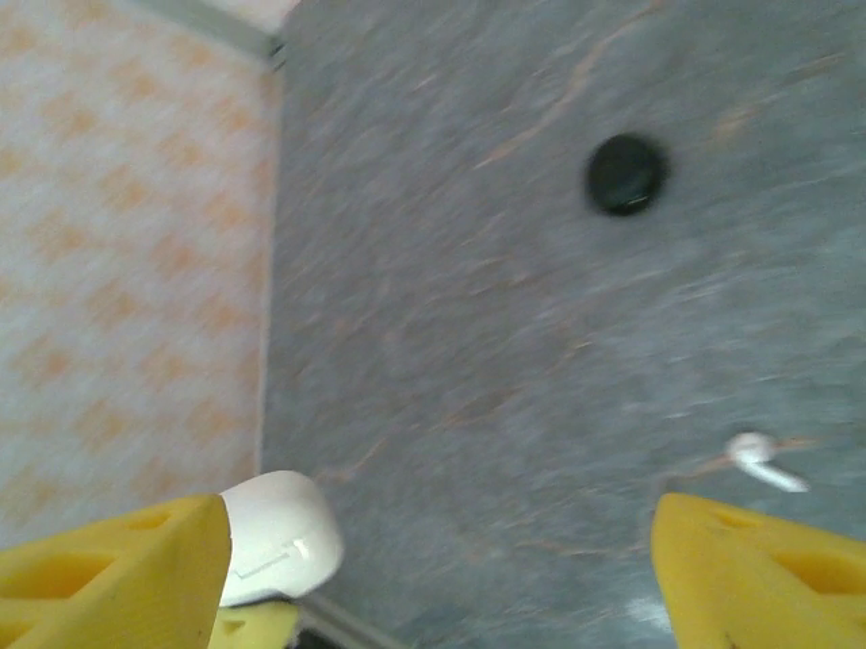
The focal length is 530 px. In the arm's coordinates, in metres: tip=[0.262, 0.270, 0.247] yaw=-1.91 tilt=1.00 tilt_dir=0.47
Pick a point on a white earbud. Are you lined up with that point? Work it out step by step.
White earbud: pixel (750, 452)
Going straight down, the gripper lands at: (807, 448)
Error right in the picture ≈ -0.023 m
Error up in the picture ≈ -0.003 m
Picture right, in the arm's axes = (cos(yaw), sin(yaw)) = (cos(-1.91), sin(-1.91)) = (-0.333, -0.943)
Picture up, in the arm's axes = (-sin(yaw), cos(yaw)) = (0.943, -0.333)
Move = error right × picture right + error up × picture up = -0.023 × (-0.333, -0.943) + (-0.003) × (0.943, -0.333) = (0.005, 0.023) m
Target = tip + move = (0.262, 0.270) + (0.005, 0.023) = (0.267, 0.293) m
Distance to move = √(0.005² + 0.023²) = 0.024 m
Lined up (within 0.02 m)? 0.024 ≥ 0.02, so no
